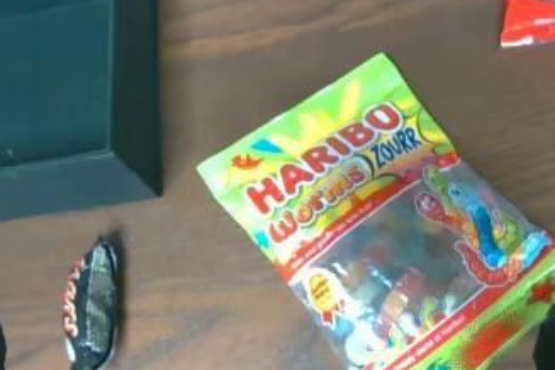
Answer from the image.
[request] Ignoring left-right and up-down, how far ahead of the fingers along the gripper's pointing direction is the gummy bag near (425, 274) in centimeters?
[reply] Roughly 16.7 cm
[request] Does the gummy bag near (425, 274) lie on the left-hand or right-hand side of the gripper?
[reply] Right
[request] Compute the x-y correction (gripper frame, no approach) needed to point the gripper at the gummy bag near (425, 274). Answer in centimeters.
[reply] Right 8.3 cm and down 11.3 cm
